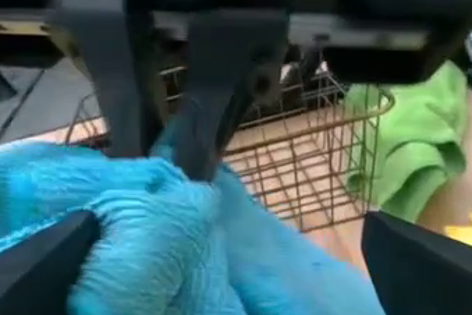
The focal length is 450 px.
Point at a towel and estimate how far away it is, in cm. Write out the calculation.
Pixel: (417, 140)
Edges: (387, 113), (459, 175)
Apparent span = √((459 - 387)² + (175 - 113)²) = 95 px
Physical span ≈ 9.0 cm
Distance = focal length × physical span / apparent span = 450 × 9.0 / 95 = 42.6 cm
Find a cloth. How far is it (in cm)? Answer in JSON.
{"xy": [194, 293], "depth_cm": 11.0}
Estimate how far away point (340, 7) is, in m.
0.141
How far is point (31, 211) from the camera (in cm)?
11.4
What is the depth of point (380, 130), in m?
0.444
